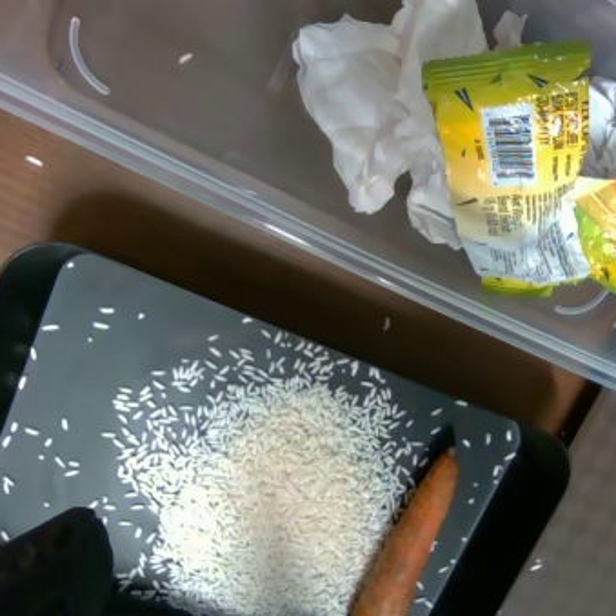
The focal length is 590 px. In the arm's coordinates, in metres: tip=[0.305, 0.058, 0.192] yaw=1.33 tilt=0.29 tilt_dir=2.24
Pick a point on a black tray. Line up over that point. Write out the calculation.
Black tray: pixel (59, 280)
Where the gripper would land: (299, 304)
Error right in the picture: about -0.109 m
Error up in the picture: about 0.015 m
Picture right, in the arm's axes = (cos(yaw), sin(yaw)) = (cos(1.33), sin(1.33)) = (0.238, 0.971)
Picture up, in the arm's axes = (-sin(yaw), cos(yaw)) = (-0.971, 0.238)
Move = error right * picture right + error up * picture up = -0.109 * (0.238, 0.971) + 0.015 * (-0.971, 0.238) = (-0.041, -0.102) m
Goal = tip + move = (0.305, 0.058) + (-0.041, -0.102) = (0.264, -0.044) m
Length of the move = sqrt((-0.041)^2 + (-0.102)^2) = 0.110 m
Lined up already (within 0.02 m)? 0.110 >= 0.02, so no
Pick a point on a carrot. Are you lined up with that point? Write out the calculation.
Carrot: pixel (391, 582)
Where the gripper would land: (299, 304)
Error right in the picture: about 0.044 m
Error up in the picture: about -0.146 m
Picture right, in the arm's axes = (cos(yaw), sin(yaw)) = (cos(1.33), sin(1.33)) = (0.238, 0.971)
Picture up, in the arm's axes = (-sin(yaw), cos(yaw)) = (-0.971, 0.238)
Move = error right * picture right + error up * picture up = 0.044 * (0.238, 0.971) + (-0.146) * (-0.971, 0.238) = (0.152, 0.008) m
Goal = tip + move = (0.305, 0.058) + (0.152, 0.008) = (0.457, 0.066) m
Length of the move = sqrt(0.152^2 + 0.008^2) = 0.152 m
Lined up (within 0.02 m)? 0.152 >= 0.02, so no
